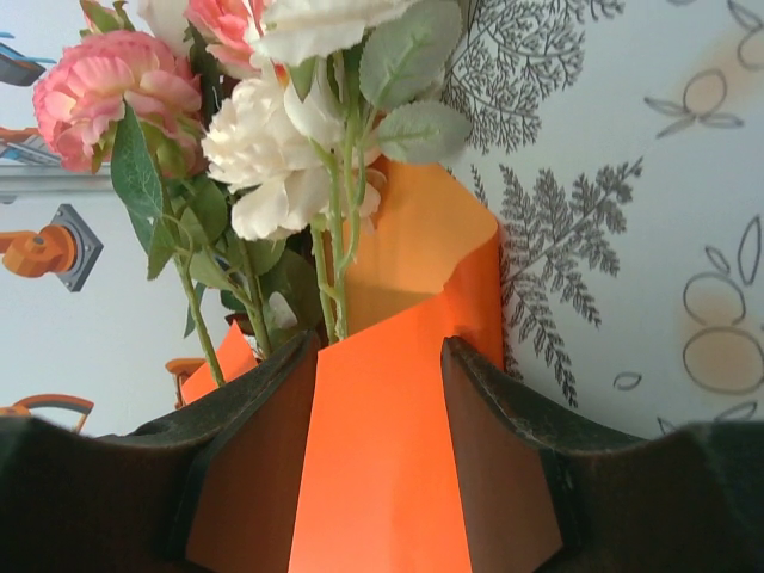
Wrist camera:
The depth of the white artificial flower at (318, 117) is 6 inches.
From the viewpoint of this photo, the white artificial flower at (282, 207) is 7 inches away.
